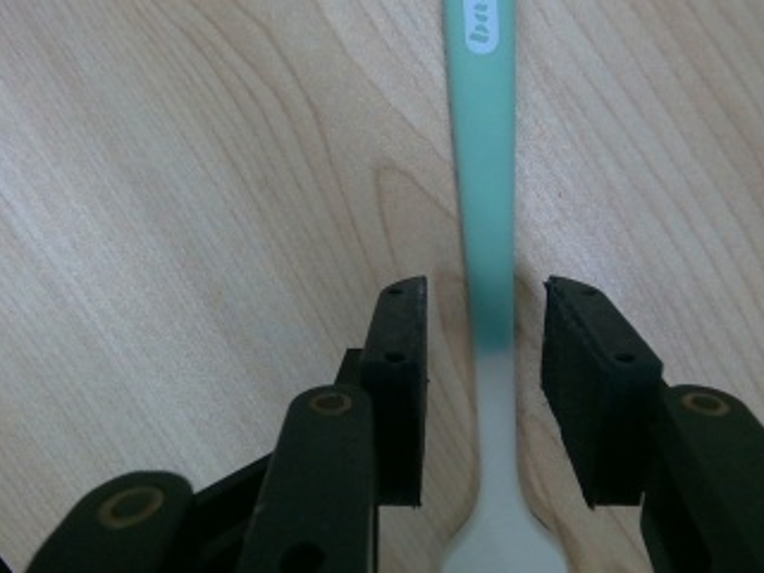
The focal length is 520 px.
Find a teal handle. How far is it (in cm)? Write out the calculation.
Position in the image: (490, 220)
Edges: (459, 175), (514, 175)
Apparent size = 514 - 459 = 55 px
Real size ≈ 1.2 cm
Depth = focal length · real size / apparent size = 520 · 1.2 / 55 = 11.3 cm
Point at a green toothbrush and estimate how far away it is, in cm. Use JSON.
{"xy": [502, 543], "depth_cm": 13.1}
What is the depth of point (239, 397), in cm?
12.6
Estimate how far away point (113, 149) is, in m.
0.12
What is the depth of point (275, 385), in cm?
12.6
